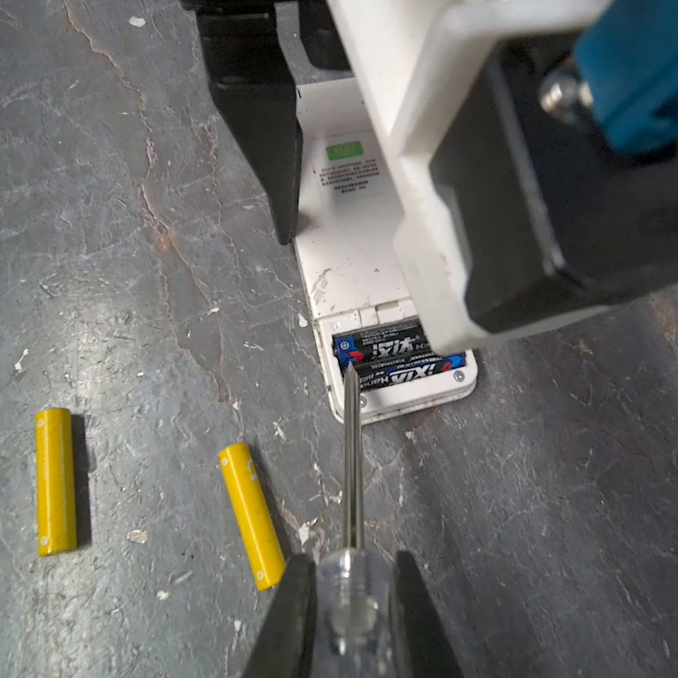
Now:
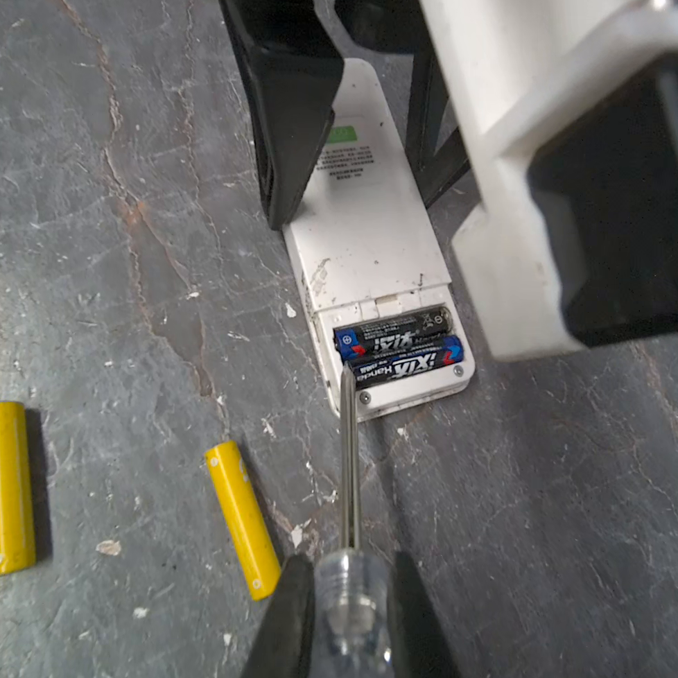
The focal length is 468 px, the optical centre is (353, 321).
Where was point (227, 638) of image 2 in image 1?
[237, 624]
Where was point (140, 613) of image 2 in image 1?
[162, 595]
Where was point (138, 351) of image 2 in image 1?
[166, 362]
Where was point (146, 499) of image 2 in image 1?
[169, 494]
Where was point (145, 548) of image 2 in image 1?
[167, 538]
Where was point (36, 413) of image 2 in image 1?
[81, 418]
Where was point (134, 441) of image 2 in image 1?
[160, 442]
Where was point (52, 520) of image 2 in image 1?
[92, 510]
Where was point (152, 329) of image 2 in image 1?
[177, 343]
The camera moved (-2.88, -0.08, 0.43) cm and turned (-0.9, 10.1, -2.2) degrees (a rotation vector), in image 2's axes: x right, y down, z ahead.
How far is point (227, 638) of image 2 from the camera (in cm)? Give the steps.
In image 1: (237, 624)
Lens distortion: small, but non-square pixels can throw off triangulation
Estimated depth ≈ 13.6 cm
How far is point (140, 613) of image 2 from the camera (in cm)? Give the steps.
In image 1: (162, 595)
Lens distortion: small, but non-square pixels can throw off triangulation
Estimated depth ≈ 13.3 cm
